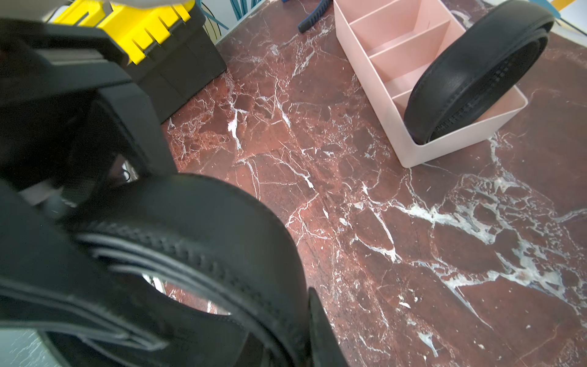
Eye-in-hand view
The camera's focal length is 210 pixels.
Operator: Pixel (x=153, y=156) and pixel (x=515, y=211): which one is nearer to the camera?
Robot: pixel (x=153, y=156)
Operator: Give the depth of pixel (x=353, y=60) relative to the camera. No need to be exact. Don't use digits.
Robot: thirty-six centimetres
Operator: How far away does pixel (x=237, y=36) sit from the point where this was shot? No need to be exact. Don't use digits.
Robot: forty-nine centimetres
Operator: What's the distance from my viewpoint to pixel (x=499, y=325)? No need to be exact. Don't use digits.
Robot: twenty-three centimetres
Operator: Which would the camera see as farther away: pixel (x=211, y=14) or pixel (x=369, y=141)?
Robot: pixel (x=211, y=14)
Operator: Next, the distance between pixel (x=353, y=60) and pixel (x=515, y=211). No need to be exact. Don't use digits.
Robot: thirty centimetres
